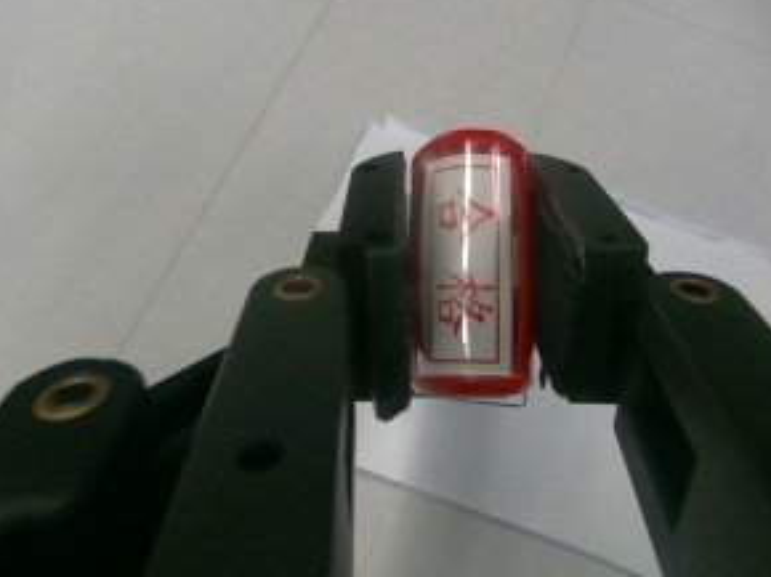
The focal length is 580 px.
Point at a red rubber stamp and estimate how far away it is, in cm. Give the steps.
Location: (471, 267)
Opposite edges: (470, 128), (470, 397)
Apparent size = 397 - 128 = 269 px
Physical size ≈ 4.8 cm
Depth = focal length * physical size / apparent size = 580 * 4.8 / 269 = 10.3 cm
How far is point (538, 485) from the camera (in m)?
0.162
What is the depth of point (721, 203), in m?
0.198
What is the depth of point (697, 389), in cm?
6.3
